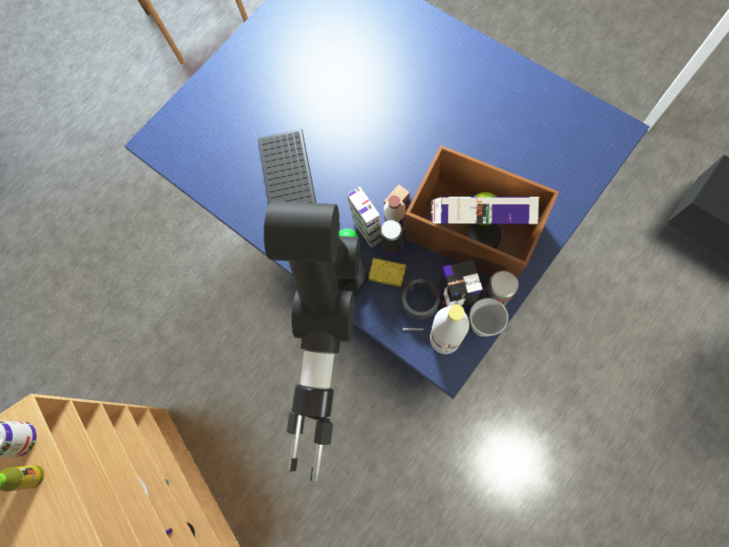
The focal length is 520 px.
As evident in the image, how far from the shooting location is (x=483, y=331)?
1.30m

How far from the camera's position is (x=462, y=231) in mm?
1386

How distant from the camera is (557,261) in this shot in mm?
2174

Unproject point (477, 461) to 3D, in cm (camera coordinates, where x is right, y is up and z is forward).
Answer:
(42.3, -70.8, 197.1)

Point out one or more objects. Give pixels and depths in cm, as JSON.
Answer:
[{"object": "can", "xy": [501, 286], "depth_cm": 121.3}, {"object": "box", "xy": [459, 285], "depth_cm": 114.2}, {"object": "cup", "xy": [488, 317], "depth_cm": 131.3}]

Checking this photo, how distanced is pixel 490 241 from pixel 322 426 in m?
0.66

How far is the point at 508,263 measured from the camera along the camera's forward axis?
1.21 m

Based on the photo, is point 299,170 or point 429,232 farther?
point 299,170

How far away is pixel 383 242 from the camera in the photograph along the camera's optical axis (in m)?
1.30

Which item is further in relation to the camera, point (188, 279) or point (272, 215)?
point (188, 279)

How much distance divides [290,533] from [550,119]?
1.68m

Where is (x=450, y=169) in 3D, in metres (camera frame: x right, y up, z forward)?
(0.221, 0.268, 1.346)

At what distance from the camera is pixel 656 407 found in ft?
6.50

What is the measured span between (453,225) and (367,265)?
0.826 ft

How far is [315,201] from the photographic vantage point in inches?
56.43

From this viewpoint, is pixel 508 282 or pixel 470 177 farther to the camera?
pixel 470 177

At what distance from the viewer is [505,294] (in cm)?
120.7

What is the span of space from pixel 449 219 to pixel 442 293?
9.01 inches
